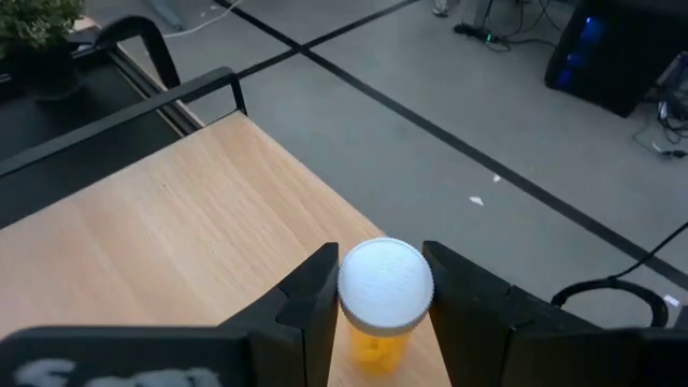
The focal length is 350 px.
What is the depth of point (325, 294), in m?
0.076
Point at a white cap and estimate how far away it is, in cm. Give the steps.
Pixel: (385, 284)
Edges: (385, 238), (385, 335)
Span in the image = 335 - 238 = 97 px
True span ≈ 2.7 cm
Depth = focal length * true span / span in the image = 350 * 2.7 / 97 = 9.7 cm
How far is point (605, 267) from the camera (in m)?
1.291
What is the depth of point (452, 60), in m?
2.140
